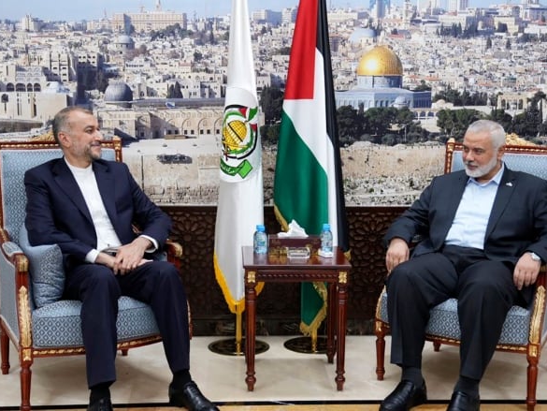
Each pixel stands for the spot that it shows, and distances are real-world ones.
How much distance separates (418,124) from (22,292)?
7.39 feet

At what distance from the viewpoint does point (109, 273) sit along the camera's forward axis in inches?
133

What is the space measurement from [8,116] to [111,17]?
2.46ft

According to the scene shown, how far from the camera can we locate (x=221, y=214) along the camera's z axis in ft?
13.5

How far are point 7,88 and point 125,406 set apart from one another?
73.0 inches

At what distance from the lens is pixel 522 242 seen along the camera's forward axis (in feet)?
11.9

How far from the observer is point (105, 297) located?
327 centimetres

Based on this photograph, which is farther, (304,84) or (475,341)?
(304,84)

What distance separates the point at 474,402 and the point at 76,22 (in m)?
2.74

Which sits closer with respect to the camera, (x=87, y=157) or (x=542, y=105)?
(x=87, y=157)

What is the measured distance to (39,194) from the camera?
11.8 ft

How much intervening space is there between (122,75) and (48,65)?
0.39 m

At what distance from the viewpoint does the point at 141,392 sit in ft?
11.9

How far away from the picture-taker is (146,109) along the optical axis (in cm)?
435

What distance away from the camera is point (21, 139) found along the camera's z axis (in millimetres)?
4206

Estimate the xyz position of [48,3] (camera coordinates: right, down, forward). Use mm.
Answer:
(-1178, -1056, 4291)

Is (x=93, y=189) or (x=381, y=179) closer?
(x=93, y=189)

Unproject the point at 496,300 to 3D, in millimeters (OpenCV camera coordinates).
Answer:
(902, 386, 3298)

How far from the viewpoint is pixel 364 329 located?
4.54 metres

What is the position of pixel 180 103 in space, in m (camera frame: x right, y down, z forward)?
(-0.49, -0.54, 4.35)

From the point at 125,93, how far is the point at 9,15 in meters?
0.71
